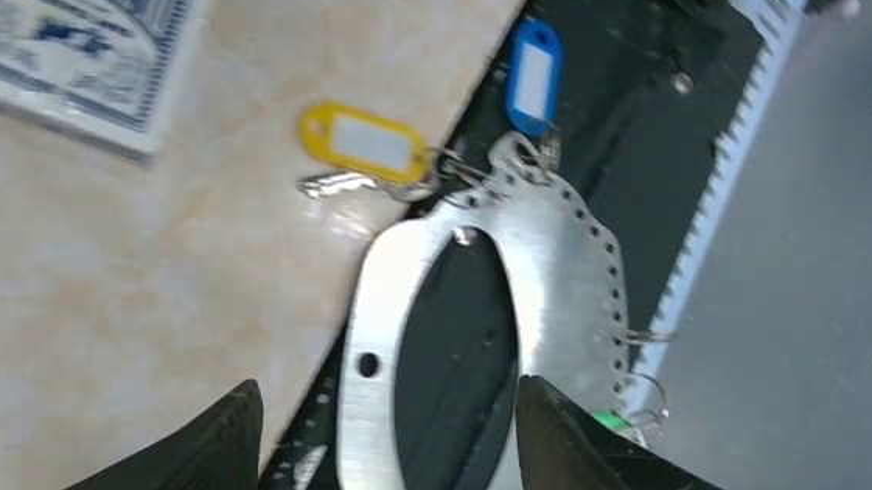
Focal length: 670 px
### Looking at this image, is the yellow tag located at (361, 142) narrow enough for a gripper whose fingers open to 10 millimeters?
no

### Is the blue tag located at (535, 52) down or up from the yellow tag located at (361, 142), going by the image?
up

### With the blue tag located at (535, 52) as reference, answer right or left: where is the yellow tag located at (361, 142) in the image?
left

